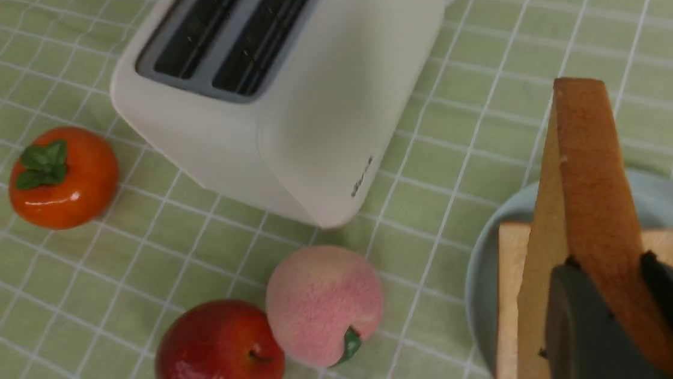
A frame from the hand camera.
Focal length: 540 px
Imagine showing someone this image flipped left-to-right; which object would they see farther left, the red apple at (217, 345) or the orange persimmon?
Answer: the red apple
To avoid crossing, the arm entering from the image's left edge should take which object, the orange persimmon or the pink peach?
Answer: the orange persimmon
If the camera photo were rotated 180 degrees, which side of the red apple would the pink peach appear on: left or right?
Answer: left
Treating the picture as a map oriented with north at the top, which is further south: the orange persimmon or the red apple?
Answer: the red apple
